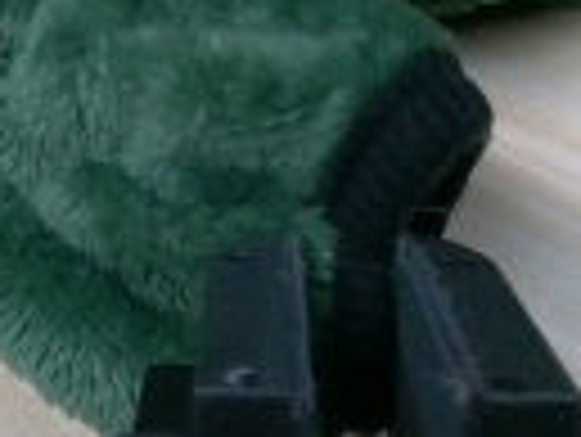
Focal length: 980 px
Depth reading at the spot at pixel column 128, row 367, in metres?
0.100 m
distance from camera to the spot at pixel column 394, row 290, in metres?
0.095 m
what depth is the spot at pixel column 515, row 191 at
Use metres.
0.161 m
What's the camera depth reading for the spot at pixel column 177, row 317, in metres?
0.102 m
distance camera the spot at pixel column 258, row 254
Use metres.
0.095 m
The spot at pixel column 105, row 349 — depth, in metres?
0.102 m
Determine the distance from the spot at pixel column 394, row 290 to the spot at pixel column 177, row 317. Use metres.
0.023 m
